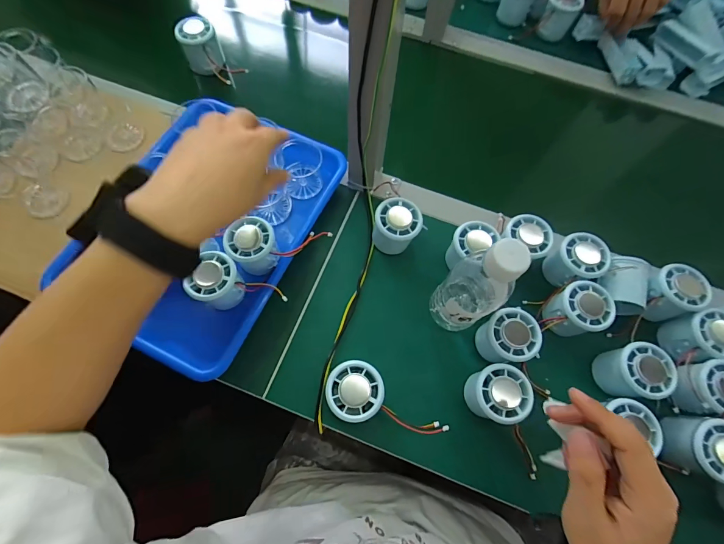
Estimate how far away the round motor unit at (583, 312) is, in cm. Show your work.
Endpoints: (541, 312), (616, 312)
Actual span: about 8.8 cm
Span in pixels = 616 - 541 = 75 px
Focal length: about 350 px
Depth = focal length * actual span / span in pixels = 350 * 8.8 / 75 = 41.1 cm
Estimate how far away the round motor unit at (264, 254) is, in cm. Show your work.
Endpoints: (222, 244), (331, 234)
Actual span: about 13.2 cm
Span in pixels = sqrt((331 - 222)^2 + (244 - 234)^2) = 109 px
Depth = focal length * actual span / span in pixels = 350 * 13.2 / 109 = 42.4 cm
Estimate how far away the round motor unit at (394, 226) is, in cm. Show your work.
Endpoints: (396, 196), (396, 255)
Actual span: about 7.4 cm
Span in pixels = 255 - 196 = 59 px
Depth = focal length * actual span / span in pixels = 350 * 7.4 / 59 = 43.9 cm
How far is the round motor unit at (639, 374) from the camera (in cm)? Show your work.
Endpoints: (591, 370), (677, 370)
Actual span: about 9.6 cm
Span in pixels = 677 - 591 = 86 px
Depth = focal length * actual span / span in pixels = 350 * 9.6 / 86 = 39.1 cm
